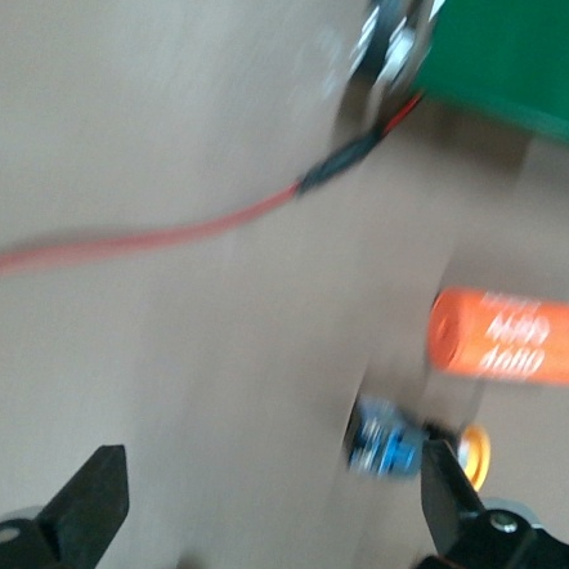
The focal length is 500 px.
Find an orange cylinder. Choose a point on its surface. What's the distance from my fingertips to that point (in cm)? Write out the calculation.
Where the fingertips would meet: pixel (277, 454), depth: about 16.4 cm
Orange cylinder: pixel (483, 334), depth: about 26.5 cm
Forward = object depth - fingertip depth = 26.5 - 16.4 = 10.1 cm
Right of the fingertips: about 10.3 cm
Down from the fingertips: about -2.6 cm
Total distance = sqrt(forward^2 + right^2 + down^2) = sqrt(10.1^2 + 10.3^2 + (-2.6)^2) = 14.7 cm
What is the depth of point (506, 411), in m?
0.32
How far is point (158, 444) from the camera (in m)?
0.29
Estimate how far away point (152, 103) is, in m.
0.27
